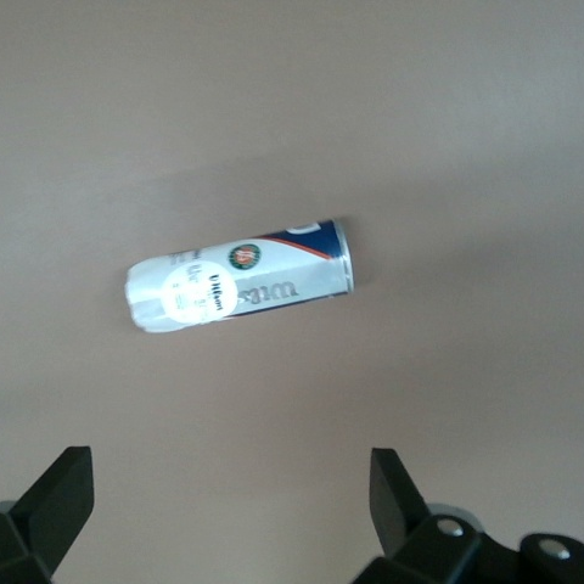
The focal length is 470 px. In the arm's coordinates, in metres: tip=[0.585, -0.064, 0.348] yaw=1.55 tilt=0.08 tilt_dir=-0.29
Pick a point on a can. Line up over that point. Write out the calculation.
Can: pixel (178, 291)
Where the gripper would land: (257, 313)
Error right in the picture ≈ -0.072 m
Error up in the picture ≈ 0.022 m
Picture right, in the arm's axes = (cos(yaw), sin(yaw)) = (cos(1.55), sin(1.55)) = (0.021, 1.000)
Picture up, in the arm's axes = (-sin(yaw), cos(yaw)) = (-1.000, 0.021)
Move = error right · picture right + error up · picture up = -0.072 · (0.021, 1.000) + 0.022 · (-1.000, 0.021) = (-0.024, -0.072) m
New position = tip + move = (0.585, -0.064) + (-0.024, -0.072) = (0.561, -0.136) m
Length of the move = √((-0.024)² + (-0.072)²) = 0.076 m
Lined up before moving (within 0.02 m)? 0.076 ≥ 0.02, so no
